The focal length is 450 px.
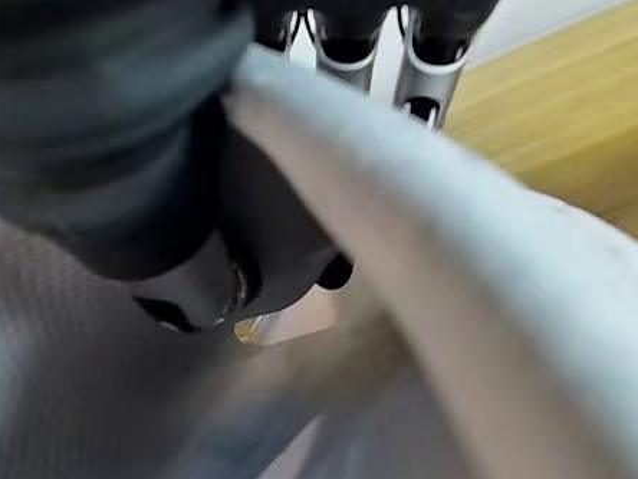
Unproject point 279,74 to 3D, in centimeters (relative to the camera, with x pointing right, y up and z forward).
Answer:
(-0.6, 2.3, 6.4)

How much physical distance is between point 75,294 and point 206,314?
25 millimetres

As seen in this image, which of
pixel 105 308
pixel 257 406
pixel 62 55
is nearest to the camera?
pixel 62 55

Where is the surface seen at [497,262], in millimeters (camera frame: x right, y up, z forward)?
(21, -3, 57)

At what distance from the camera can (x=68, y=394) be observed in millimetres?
79

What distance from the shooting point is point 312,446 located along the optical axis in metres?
0.132

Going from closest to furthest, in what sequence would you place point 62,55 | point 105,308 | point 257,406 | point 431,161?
point 62,55 → point 431,161 → point 105,308 → point 257,406

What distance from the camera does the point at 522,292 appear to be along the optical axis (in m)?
0.055

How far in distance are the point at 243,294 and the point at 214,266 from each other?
0.011 metres

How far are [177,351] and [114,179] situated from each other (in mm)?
67

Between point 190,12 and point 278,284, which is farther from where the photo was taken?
point 278,284

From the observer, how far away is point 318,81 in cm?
6.4

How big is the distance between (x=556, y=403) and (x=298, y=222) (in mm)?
42

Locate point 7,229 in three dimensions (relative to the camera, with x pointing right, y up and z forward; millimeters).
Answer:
(-49, 2, 65)

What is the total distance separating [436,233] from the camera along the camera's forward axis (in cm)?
6.1

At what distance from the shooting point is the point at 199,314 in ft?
0.254

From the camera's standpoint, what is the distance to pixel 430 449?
0.130 m

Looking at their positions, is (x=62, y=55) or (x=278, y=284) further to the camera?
(x=278, y=284)

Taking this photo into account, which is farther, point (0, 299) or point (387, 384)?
point (387, 384)

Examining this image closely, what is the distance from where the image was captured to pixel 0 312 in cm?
7.0

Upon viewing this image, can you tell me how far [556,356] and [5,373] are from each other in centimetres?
8.2

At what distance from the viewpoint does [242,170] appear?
0.068m
